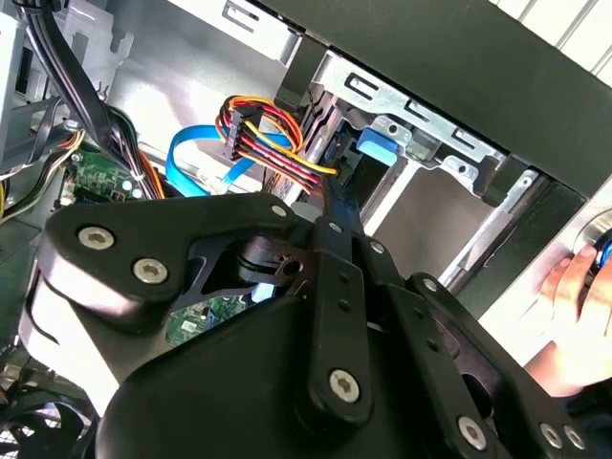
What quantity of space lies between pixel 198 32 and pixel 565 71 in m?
0.238

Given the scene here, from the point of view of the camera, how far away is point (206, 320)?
36.8 cm

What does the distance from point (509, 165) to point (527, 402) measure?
93 mm

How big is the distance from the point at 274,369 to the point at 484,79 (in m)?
0.118

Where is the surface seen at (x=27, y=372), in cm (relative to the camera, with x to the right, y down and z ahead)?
(-26.4, 13.9, 35.6)

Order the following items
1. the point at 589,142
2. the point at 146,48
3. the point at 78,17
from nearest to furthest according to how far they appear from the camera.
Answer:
the point at 589,142 → the point at 78,17 → the point at 146,48

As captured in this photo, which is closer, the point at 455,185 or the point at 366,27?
the point at 366,27

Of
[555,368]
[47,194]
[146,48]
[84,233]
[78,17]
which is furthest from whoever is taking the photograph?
[555,368]

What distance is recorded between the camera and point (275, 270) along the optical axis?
0.118 meters

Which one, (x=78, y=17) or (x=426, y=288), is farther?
(x=78, y=17)

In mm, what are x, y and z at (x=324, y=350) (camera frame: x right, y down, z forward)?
(4, 24, 72)

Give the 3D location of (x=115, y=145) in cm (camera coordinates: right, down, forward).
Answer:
(-11.7, -5.0, 23.2)

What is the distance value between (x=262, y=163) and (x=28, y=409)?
1.083ft

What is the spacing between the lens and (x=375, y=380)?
81mm

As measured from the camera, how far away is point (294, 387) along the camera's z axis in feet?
0.227

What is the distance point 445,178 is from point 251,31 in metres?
0.166

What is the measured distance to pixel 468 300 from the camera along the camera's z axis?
17.2cm

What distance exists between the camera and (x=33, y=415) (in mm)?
322

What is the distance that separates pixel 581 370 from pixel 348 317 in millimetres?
463

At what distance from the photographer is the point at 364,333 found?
8.2 cm

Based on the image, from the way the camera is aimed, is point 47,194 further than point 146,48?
Yes

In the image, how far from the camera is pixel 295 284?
0.106 m

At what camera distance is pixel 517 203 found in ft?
0.515
